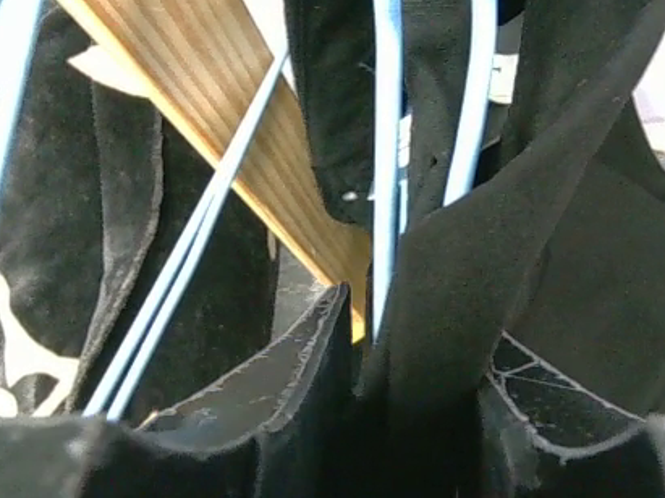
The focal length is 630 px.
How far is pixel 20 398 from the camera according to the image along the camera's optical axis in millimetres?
440

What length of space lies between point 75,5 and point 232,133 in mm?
85

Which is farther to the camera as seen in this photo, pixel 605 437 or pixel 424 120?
pixel 424 120

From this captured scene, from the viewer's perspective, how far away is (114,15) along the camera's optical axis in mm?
191

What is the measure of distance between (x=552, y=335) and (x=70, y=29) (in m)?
0.402

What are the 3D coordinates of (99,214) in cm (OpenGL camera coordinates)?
(-15.7, 2.4, -44.9)

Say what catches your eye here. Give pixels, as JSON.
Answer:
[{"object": "hanger", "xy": [387, 88]}]

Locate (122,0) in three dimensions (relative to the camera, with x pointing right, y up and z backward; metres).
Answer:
(-0.061, 0.073, -0.190)

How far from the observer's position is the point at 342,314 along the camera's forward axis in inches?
4.85

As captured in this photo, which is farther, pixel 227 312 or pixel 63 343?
pixel 227 312

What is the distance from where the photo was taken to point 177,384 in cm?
44.8

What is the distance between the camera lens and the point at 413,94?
14.0cm

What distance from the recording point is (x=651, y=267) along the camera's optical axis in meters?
0.408

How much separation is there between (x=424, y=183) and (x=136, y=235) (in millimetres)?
342

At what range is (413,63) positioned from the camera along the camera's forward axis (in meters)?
0.139

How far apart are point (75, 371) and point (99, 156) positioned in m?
0.144

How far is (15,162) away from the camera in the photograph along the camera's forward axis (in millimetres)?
447

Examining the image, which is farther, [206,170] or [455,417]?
[206,170]
